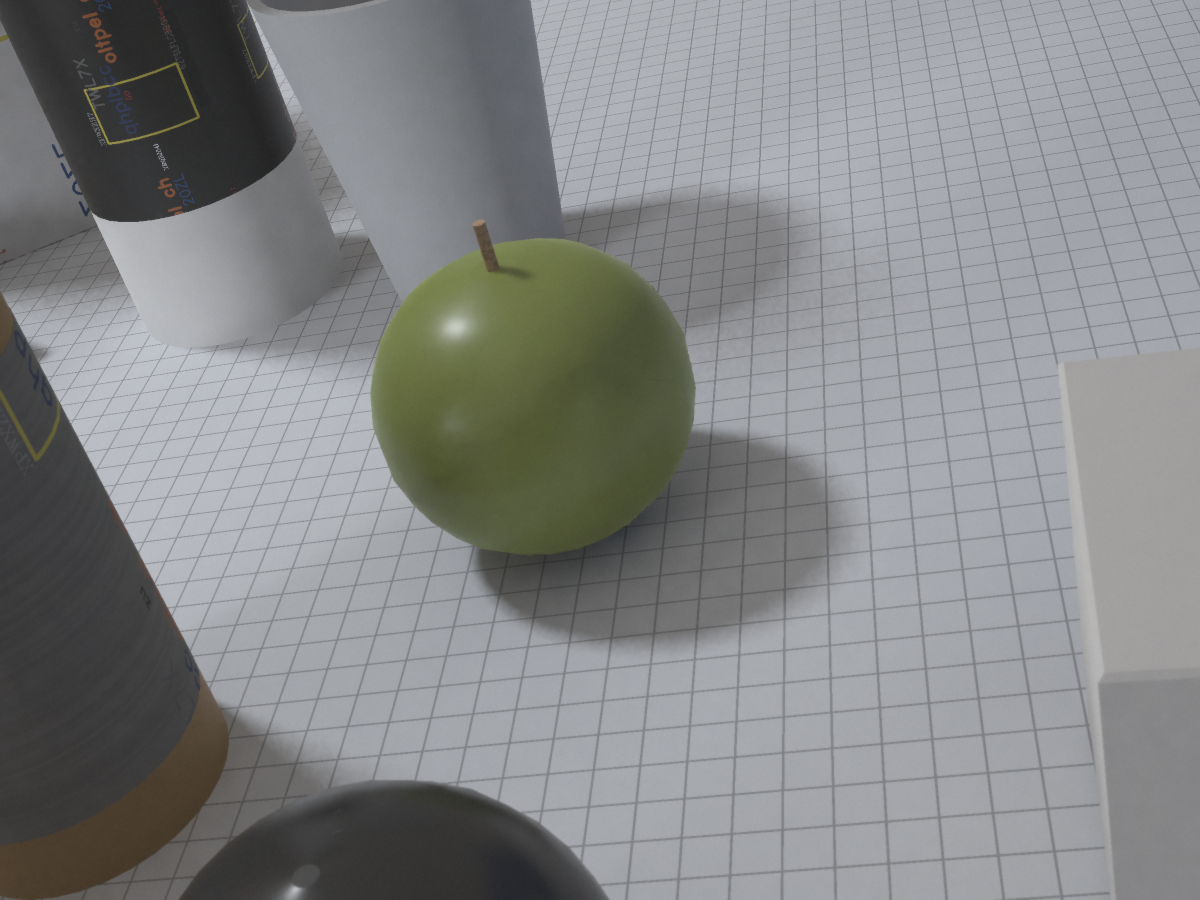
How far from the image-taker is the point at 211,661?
32.9cm

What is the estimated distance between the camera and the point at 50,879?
0.282 m

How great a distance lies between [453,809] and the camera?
198mm

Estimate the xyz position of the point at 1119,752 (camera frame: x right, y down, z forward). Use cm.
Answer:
(5.9, 3.4, 18.2)

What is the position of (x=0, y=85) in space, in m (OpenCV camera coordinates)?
(-0.186, -0.113, 0.497)

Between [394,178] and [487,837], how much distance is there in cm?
23.5

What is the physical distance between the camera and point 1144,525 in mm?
193

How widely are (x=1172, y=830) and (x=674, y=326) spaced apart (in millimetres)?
154

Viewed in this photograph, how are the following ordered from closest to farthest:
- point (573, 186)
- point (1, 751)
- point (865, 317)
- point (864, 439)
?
point (1, 751), point (864, 439), point (865, 317), point (573, 186)

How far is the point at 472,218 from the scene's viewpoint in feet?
1.326

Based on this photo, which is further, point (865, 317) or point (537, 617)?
point (865, 317)

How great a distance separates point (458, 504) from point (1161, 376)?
0.137 meters

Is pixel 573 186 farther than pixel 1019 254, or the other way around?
pixel 573 186

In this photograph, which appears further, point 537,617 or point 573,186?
point 573,186

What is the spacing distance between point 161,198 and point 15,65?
11.8 cm

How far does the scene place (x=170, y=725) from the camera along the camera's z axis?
28.6cm

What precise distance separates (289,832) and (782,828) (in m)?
0.095

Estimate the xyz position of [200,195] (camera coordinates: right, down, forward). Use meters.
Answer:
(-0.104, -0.066, 0.416)

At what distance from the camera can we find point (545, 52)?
560 mm

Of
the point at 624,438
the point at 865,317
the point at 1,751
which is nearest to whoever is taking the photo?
the point at 1,751

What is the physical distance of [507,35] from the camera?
1.266 feet

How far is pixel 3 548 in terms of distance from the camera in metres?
0.251

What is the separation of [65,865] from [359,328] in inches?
7.27
